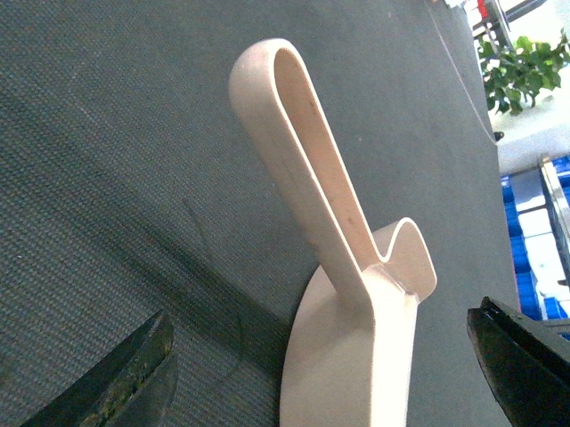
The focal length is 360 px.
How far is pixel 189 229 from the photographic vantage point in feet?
0.605

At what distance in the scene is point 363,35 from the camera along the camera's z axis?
1.684 feet

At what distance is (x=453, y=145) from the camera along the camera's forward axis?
29.11 inches

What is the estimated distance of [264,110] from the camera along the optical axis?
103 millimetres

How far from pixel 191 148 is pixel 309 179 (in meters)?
0.112

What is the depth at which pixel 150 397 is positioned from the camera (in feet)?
0.273

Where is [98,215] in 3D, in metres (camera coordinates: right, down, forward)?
(-0.084, -0.003, 0.153)

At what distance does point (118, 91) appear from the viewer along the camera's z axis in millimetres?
178

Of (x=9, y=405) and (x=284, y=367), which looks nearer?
(x=9, y=405)

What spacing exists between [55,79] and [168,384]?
14.2 cm

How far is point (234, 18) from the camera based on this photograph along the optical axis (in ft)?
0.888

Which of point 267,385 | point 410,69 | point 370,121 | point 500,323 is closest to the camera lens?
point 500,323

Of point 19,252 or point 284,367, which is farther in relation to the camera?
point 284,367

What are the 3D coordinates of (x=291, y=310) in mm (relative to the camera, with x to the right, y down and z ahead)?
(-1, 55, 225)

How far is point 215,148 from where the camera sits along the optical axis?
0.705 feet

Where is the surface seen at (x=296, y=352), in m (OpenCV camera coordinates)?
(0.001, 0.071, 0.194)

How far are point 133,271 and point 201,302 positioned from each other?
0.037 metres

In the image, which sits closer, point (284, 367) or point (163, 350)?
point (163, 350)

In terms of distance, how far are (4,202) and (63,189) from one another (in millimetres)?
20

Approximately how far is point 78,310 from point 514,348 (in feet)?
0.476

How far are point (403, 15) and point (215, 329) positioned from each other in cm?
78.5

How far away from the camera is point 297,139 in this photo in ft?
0.339

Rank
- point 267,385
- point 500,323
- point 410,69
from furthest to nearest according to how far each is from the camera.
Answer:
point 410,69
point 267,385
point 500,323
